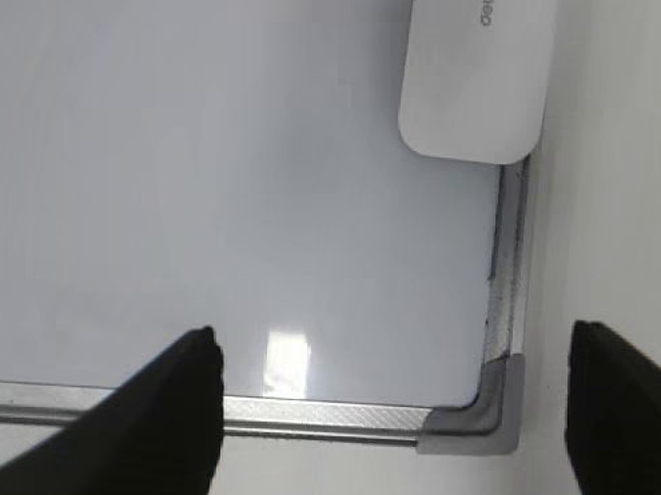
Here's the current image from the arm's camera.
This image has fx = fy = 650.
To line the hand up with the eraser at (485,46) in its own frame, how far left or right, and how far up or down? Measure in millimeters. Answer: The gripper should go 43 millimeters to the right and 29 millimeters up.
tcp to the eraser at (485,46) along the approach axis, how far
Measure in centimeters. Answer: Looks like 19.4 centimeters.
